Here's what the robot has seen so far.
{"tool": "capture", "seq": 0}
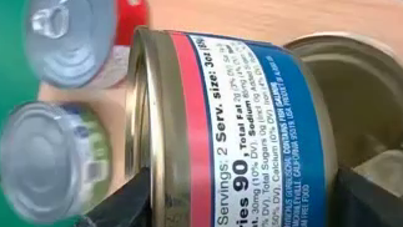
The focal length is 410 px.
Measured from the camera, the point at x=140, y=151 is 138 mm away.
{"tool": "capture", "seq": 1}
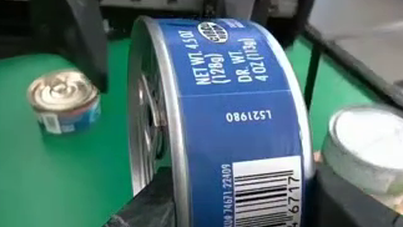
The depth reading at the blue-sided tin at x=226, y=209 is 86 mm.
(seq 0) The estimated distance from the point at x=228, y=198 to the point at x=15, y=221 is 401 mm.
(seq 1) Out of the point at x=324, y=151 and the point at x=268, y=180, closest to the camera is the point at x=268, y=180.
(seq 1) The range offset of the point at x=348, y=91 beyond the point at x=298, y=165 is 497 mm.
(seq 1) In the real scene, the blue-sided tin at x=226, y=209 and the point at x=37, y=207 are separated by 375 mm, point to point.
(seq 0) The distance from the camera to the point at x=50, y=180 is 273 mm.
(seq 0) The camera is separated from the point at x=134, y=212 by 77 mm.
